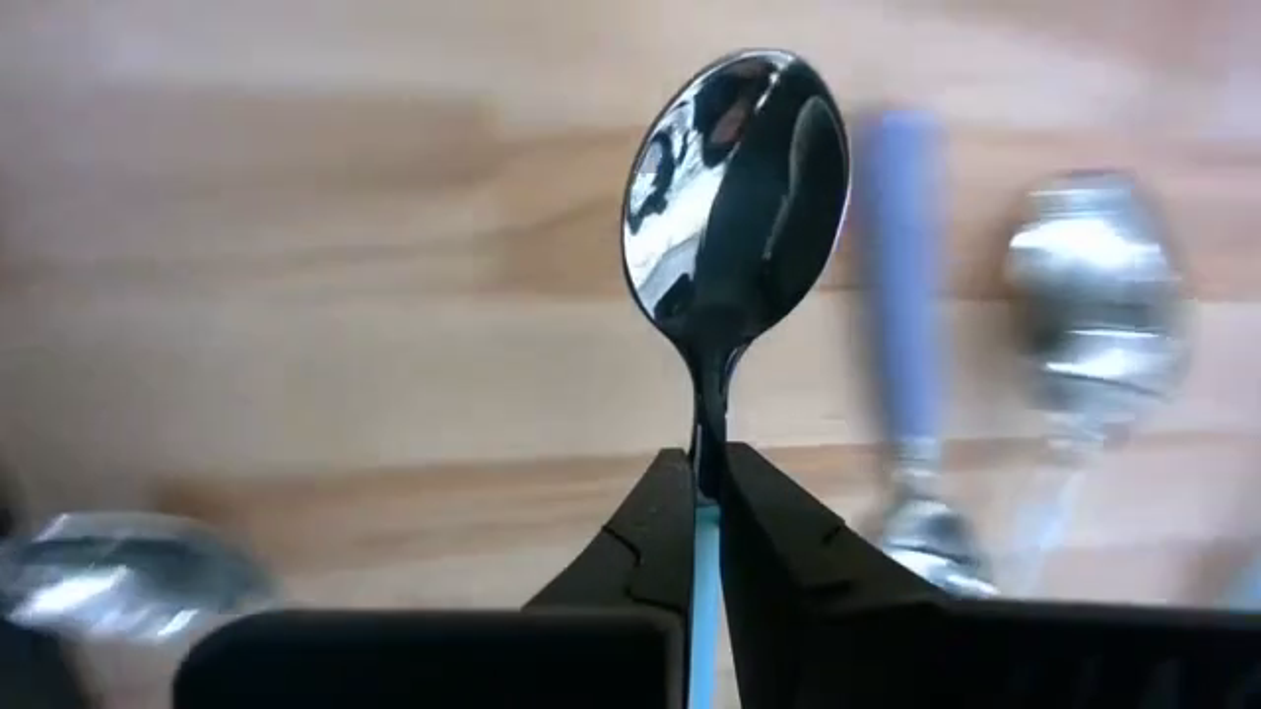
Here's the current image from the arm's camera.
<question>how far away is the silver spoon at (737, 190) from the camera in this shot
Use mm. Digits only.</question>
<answer>95</answer>
<question>how far away is the blue handle at (899, 176) from the camera in this shot
Use mm. Digits only.</question>
<answer>139</answer>
<question>Grasp planning: width of the blue handle at (899, 176)? Use mm. Digits only.</question>
<answer>16</answer>
